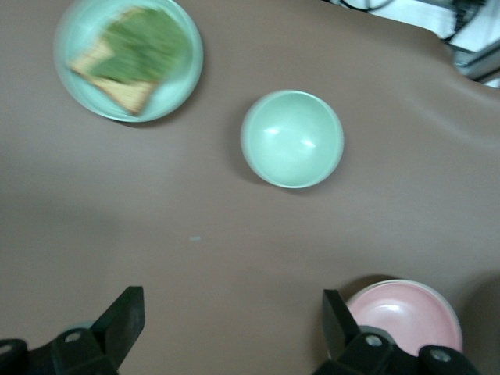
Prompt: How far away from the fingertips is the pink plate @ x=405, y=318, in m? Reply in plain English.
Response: Right now, the pink plate @ x=405, y=318 is 0.399 m from the gripper tips.

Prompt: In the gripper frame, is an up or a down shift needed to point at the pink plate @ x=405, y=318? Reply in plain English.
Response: In the gripper frame, pointing straight at the pink plate @ x=405, y=318 requires the gripper to move down.

